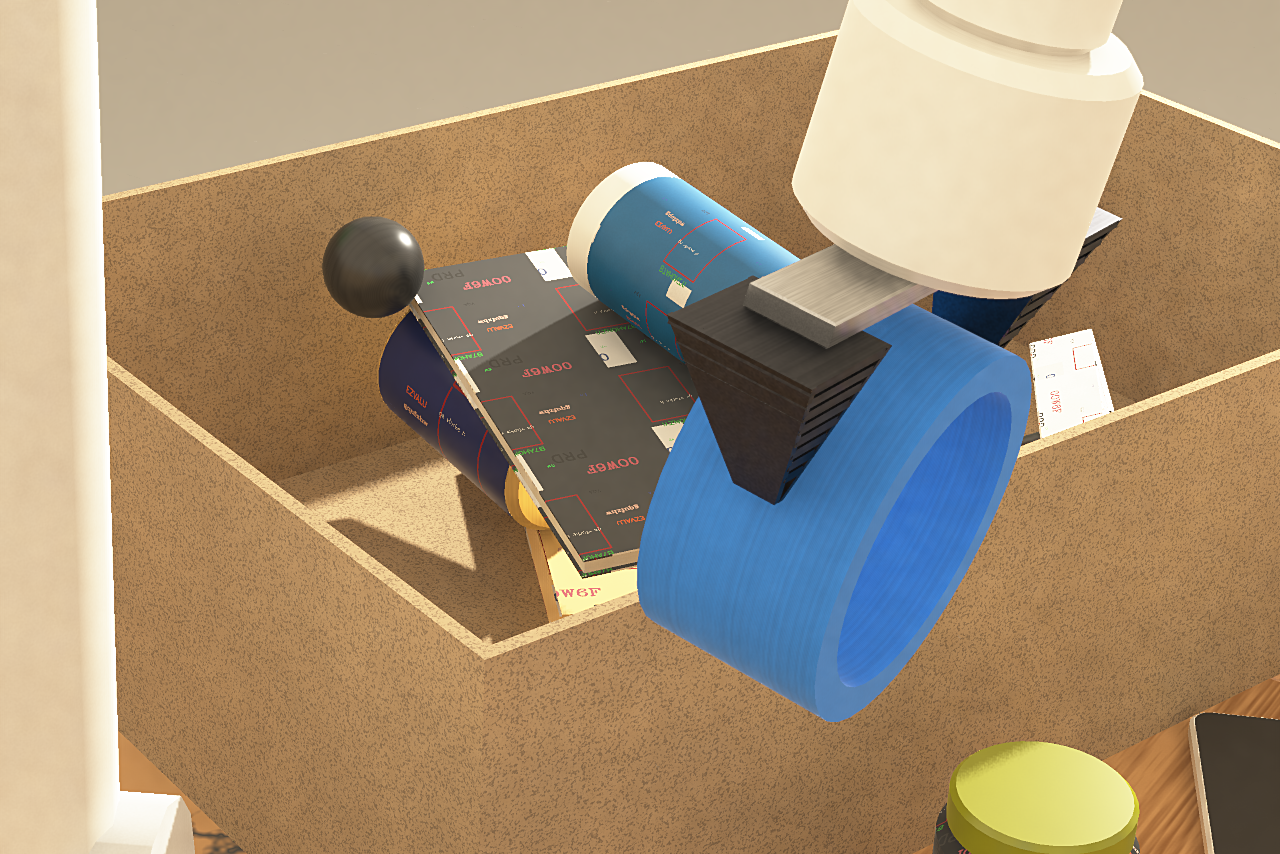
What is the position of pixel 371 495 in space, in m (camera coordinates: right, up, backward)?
(-0.131, -0.033, -1.246)

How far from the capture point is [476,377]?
1.128m

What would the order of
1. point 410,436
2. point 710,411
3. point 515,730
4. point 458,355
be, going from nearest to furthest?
point 710,411
point 515,730
point 458,355
point 410,436

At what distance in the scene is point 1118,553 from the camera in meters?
1.027

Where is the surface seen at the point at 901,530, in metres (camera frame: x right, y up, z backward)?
(0.064, -0.025, -0.628)

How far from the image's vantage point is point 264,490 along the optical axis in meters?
0.906

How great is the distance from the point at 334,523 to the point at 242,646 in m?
0.271

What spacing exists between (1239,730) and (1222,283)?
0.990 feet

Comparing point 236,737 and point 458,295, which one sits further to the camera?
point 458,295

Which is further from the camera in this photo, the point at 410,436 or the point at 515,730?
the point at 410,436

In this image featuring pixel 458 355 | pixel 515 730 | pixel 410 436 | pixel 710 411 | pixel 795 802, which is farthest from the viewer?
pixel 410 436

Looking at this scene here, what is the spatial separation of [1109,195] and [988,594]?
436mm

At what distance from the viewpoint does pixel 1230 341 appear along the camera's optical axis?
1.318 m

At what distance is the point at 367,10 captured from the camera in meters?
4.297

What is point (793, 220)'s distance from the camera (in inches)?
55.78

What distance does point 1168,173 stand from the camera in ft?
4.337

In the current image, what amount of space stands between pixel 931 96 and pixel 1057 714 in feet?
1.864

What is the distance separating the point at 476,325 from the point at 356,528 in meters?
0.125

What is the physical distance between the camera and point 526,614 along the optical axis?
3.796 feet

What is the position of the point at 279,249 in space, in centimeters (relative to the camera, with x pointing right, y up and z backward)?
(-16.9, 8.3, -119.9)

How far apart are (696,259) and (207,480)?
0.263 meters

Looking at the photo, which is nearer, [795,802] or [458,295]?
[795,802]

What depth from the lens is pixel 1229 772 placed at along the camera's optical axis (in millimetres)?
1065
